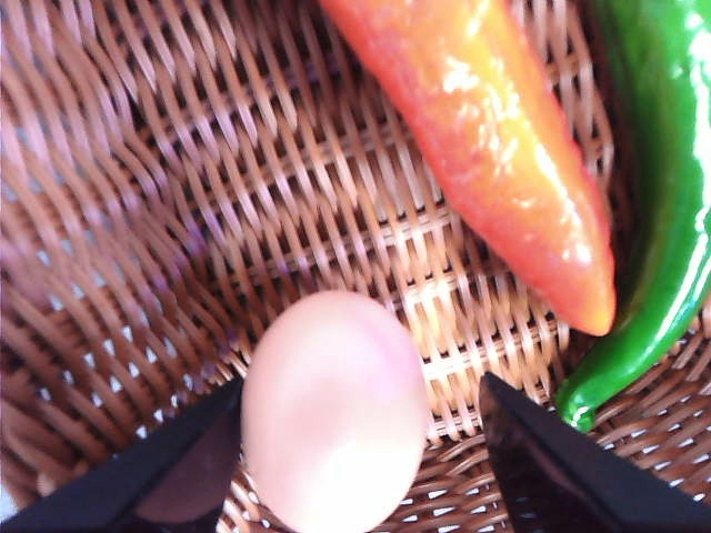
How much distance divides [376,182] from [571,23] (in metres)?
0.059

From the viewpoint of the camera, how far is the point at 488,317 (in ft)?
0.470

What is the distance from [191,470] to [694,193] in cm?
11.7

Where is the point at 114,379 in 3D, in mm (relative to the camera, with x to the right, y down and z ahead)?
(-52, 23, 104)

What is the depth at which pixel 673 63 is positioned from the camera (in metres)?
0.102

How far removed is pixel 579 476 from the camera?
79 millimetres

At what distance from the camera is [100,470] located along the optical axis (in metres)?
0.081

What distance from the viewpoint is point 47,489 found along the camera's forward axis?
0.088 metres

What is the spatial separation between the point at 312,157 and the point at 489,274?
57 millimetres

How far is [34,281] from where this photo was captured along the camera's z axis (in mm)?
93

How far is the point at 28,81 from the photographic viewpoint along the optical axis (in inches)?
3.89

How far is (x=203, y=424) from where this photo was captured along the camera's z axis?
0.320ft

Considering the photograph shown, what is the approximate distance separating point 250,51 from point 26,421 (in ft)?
0.293

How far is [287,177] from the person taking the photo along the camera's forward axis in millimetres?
129

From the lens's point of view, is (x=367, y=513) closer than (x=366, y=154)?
Yes

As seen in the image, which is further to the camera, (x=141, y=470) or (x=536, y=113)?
(x=536, y=113)

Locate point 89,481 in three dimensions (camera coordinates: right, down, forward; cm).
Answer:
(-4.3, 3.3, 7.7)

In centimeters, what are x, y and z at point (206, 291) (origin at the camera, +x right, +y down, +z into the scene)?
(-4.3, 0.7, 13.4)

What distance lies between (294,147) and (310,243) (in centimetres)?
2.6

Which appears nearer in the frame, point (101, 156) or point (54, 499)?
point (54, 499)

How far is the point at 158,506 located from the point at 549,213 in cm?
9.3

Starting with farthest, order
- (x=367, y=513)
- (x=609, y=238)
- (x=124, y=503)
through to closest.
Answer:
(x=609, y=238) > (x=367, y=513) > (x=124, y=503)

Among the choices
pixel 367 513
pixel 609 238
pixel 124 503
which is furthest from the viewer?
pixel 609 238
